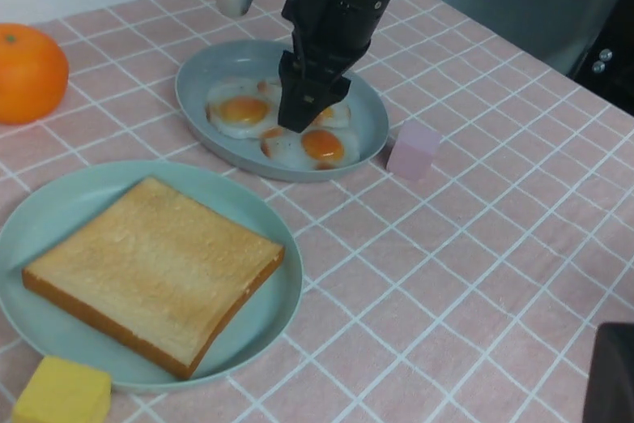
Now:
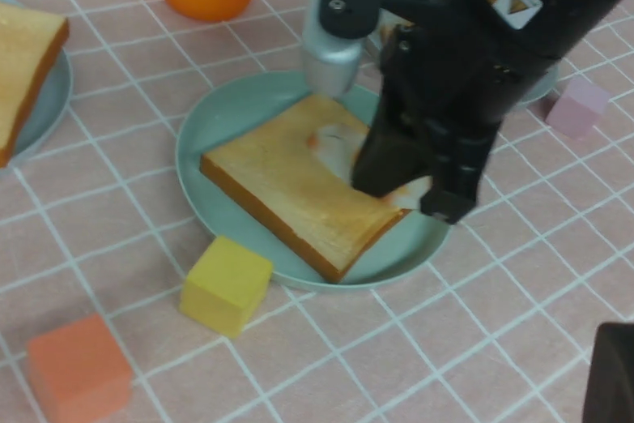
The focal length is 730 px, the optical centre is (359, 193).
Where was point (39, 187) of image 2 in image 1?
out of view
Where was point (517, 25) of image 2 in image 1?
moved
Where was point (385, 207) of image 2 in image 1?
[230, 287]
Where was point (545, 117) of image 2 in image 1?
[385, 165]
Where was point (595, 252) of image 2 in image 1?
[449, 290]
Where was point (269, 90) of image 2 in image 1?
[93, 187]
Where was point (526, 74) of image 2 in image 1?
moved
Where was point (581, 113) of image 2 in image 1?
[418, 156]
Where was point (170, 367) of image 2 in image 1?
out of view
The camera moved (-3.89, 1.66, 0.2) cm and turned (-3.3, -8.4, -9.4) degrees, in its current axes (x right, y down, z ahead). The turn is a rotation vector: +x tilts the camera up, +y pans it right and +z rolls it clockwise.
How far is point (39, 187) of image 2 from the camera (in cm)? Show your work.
In image 1: out of view, so can't triangulate
Depth by eye ≈ 44.9 cm
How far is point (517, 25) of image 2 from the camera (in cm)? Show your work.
In image 1: it moved, so can't triangulate
Depth by eye ≈ 30.7 cm
